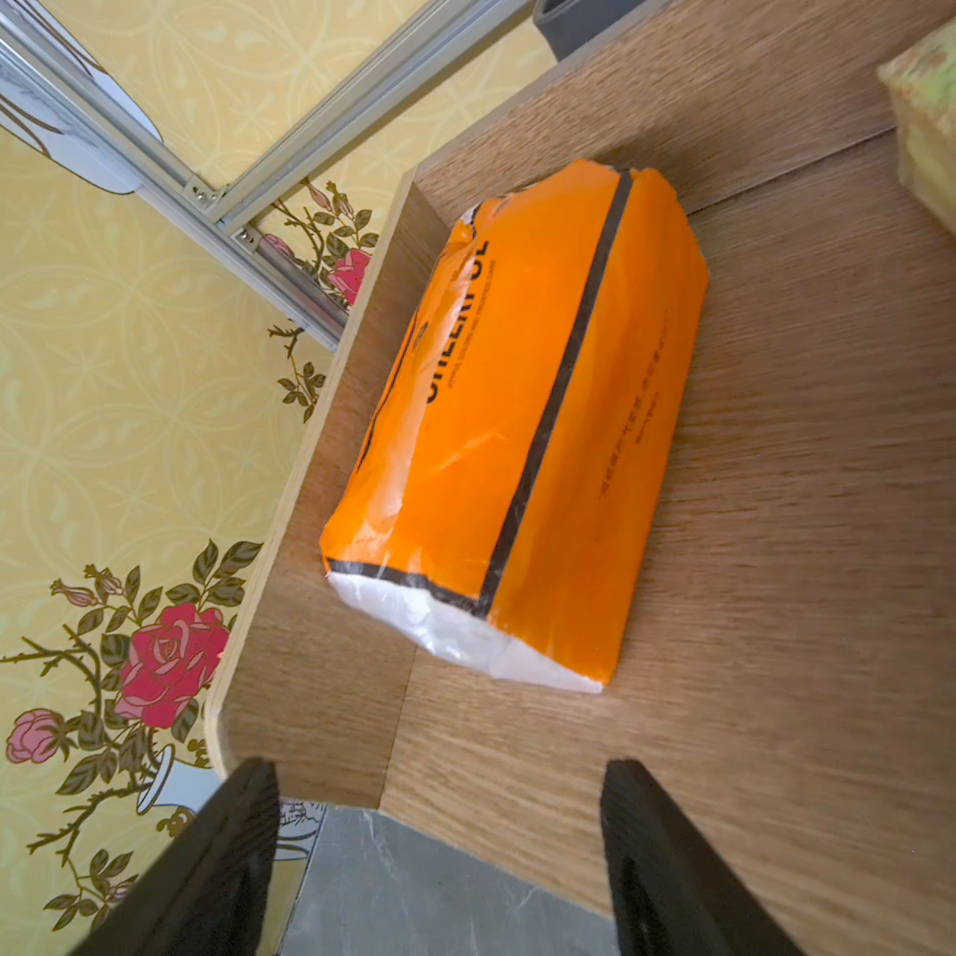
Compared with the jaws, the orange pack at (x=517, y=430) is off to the right.
